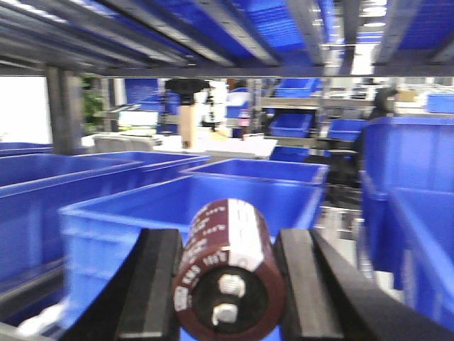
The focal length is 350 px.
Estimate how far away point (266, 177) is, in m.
1.227
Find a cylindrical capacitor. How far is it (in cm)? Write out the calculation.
Location: (230, 249)
Edge pixels: (178, 269), (278, 269)
Size in pixels = 278 − 178 = 100 px
True size ≈ 2.8 cm
Distance from the camera = focal length × true size / size in pixels = 350 × 2.8 / 100 = 9.8 cm
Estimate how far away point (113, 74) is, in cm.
133.1
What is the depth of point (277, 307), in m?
0.098
